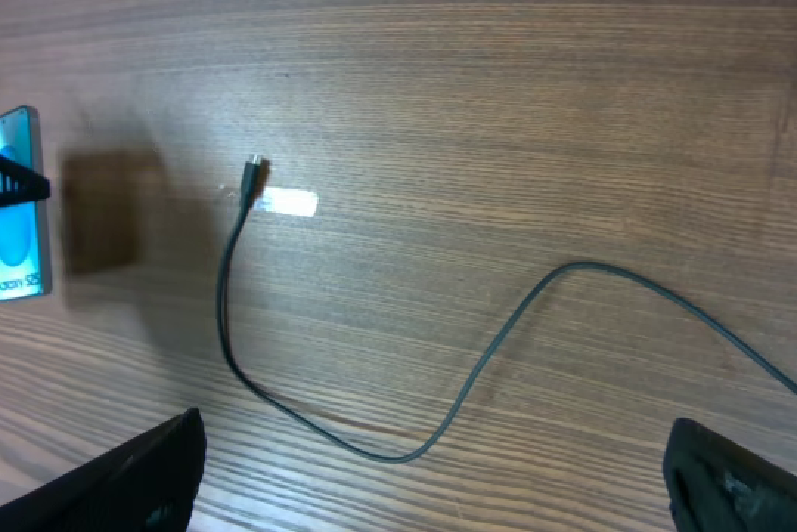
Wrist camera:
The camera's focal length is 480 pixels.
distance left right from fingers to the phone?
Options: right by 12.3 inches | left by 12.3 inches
left by 12.3 inches
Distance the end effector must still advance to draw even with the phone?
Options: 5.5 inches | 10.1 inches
10.1 inches
